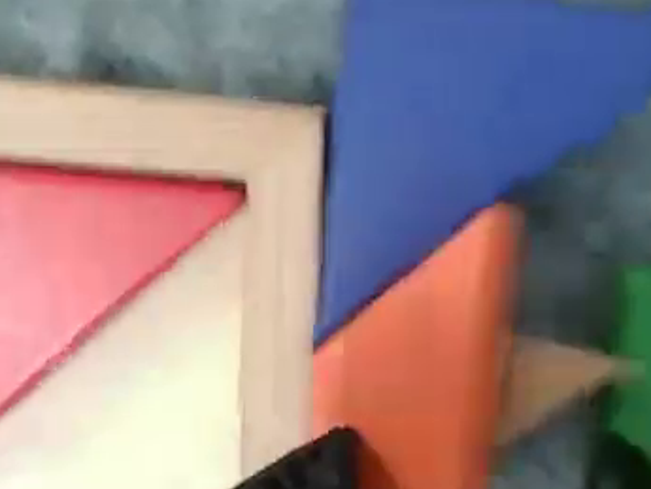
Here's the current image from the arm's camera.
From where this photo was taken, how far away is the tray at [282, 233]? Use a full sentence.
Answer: Seen from the camera, the tray at [282, 233] lies at a depth of 11.6 centimetres.
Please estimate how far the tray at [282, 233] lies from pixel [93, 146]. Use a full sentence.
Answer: The Euclidean distance from the tray at [282, 233] to pixel [93, 146] measures 2.7 centimetres.
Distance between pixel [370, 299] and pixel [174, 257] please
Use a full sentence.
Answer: Pixel [174, 257] lies at a distance from pixel [370, 299] of about 2.7 centimetres.
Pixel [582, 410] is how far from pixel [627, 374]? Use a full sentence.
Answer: The vector from pixel [627, 374] to pixel [582, 410] has a length of 1.4 centimetres.
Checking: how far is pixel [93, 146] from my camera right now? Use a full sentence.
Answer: The camera is separated from pixel [93, 146] by 11.6 centimetres.
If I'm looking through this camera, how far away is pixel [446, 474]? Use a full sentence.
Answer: Seen from the camera, pixel [446, 474] lies at a depth of 11.3 centimetres.
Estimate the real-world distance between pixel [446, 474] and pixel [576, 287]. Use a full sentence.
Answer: Measured point to point, pixel [446, 474] and pixel [576, 287] are 3.4 centimetres apart.
